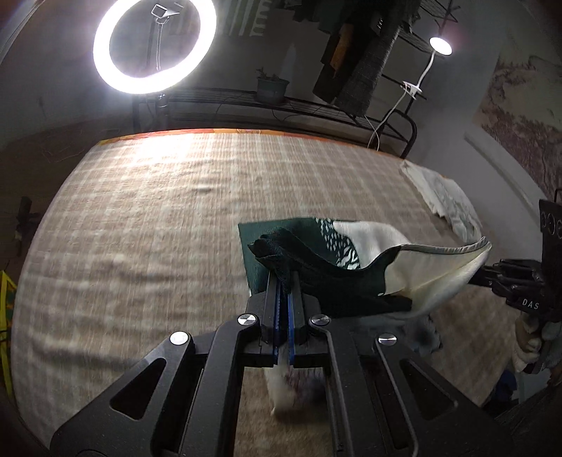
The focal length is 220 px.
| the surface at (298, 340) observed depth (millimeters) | 71 |
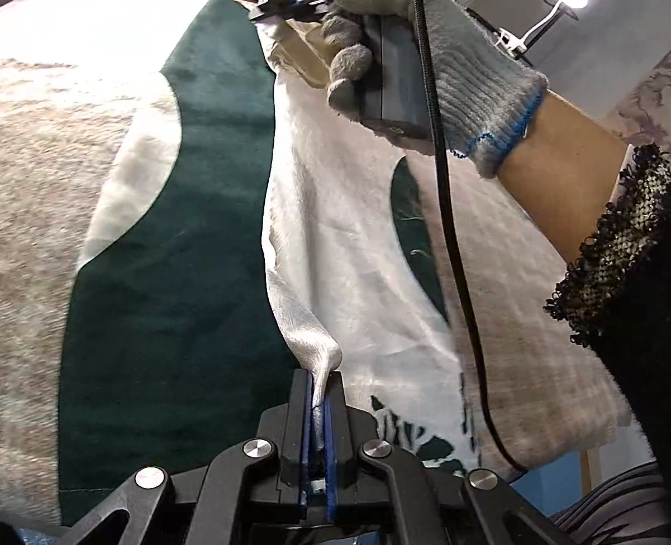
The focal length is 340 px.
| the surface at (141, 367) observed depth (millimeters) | 113 |
